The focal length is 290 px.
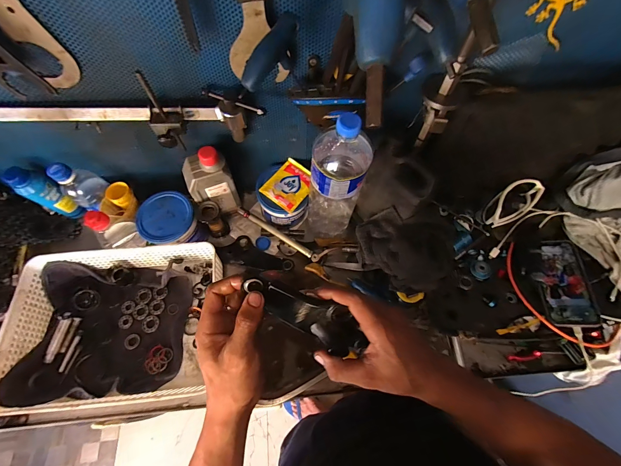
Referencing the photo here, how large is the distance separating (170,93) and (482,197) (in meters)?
0.597

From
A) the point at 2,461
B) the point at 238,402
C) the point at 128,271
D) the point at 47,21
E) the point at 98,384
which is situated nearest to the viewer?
the point at 238,402

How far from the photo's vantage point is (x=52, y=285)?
1.769 feet

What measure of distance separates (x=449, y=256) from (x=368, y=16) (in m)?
0.468

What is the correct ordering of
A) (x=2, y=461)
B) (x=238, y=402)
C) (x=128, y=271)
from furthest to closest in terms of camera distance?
(x=2, y=461) > (x=128, y=271) > (x=238, y=402)

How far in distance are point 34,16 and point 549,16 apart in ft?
2.028

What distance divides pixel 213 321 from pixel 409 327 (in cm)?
21.2

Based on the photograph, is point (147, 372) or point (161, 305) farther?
point (161, 305)

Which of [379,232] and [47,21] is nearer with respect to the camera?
[47,21]

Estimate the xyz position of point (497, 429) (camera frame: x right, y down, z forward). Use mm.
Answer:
(198, 207, 307)

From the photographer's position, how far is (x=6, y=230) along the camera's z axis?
559 millimetres

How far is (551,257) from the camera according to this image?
53.1 centimetres

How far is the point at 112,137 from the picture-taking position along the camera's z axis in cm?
49.3

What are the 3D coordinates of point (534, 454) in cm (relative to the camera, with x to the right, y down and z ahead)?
(23.3, 23.0, 30.2)

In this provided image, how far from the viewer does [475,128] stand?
46.8cm

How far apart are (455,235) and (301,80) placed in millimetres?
393

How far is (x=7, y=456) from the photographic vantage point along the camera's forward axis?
1.128 m

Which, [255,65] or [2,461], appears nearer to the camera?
[255,65]

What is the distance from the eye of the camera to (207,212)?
1.775 ft

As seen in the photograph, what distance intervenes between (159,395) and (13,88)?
1.499 feet

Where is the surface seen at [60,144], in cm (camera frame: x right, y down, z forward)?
(-42.5, -15.1, 49.3)

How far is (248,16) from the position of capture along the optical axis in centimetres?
32.6

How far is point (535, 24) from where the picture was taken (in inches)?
15.16
